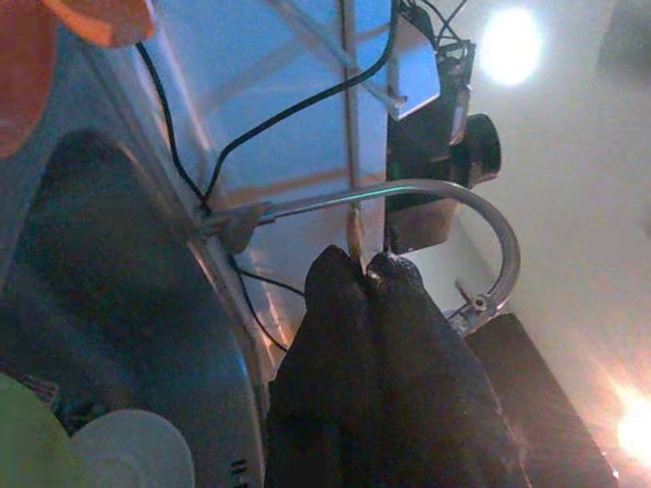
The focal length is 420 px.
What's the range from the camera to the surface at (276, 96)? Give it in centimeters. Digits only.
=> 40.9
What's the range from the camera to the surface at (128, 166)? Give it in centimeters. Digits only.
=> 32.2
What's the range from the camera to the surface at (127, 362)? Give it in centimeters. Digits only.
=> 47.6
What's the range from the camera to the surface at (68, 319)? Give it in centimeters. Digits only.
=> 40.3
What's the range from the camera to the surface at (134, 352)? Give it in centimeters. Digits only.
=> 48.1
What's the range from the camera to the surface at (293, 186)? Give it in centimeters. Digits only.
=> 51.3
